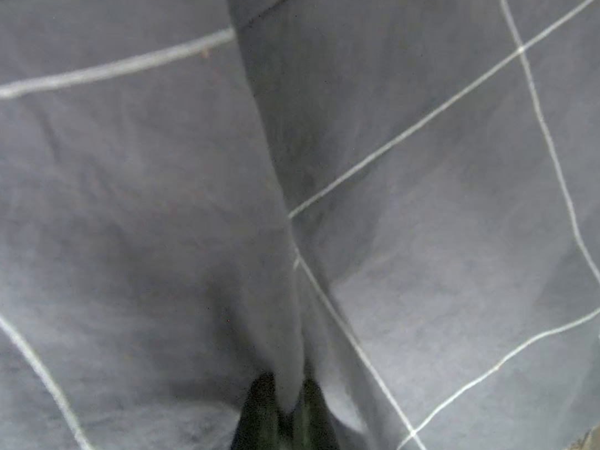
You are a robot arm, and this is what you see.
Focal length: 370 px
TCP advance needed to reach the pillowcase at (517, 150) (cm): 4.3
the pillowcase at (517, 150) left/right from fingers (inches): right: 2.6
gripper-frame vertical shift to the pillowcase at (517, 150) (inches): up: 1.8
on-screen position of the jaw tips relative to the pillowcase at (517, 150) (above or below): below
